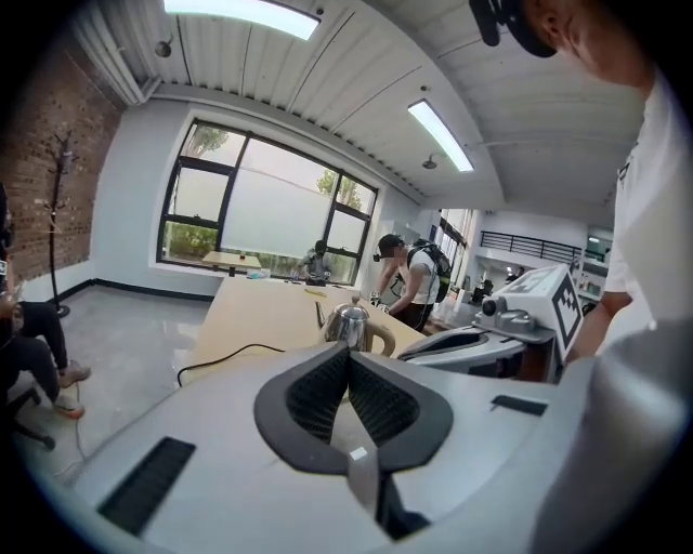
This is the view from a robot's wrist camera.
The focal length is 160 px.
**Question:** Which object lies further away from the lens, the spot at x=341, y=154 or the spot at x=328, y=131?
**Answer:** spot at x=341, y=154

**Question:** Where along the depth axis is the spot at x=245, y=273, counting from the camera? [metres] Leave out the unit.
**Answer:** 2.29

**Question:** I'm checking: the spot at x=455, y=186 further than 1 m from the camera? Yes or no?
**Answer:** Yes.

**Question:** The spot at x=310, y=142 and the spot at x=233, y=259: which of them is farther from the lens?
**Answer:** spot at x=310, y=142

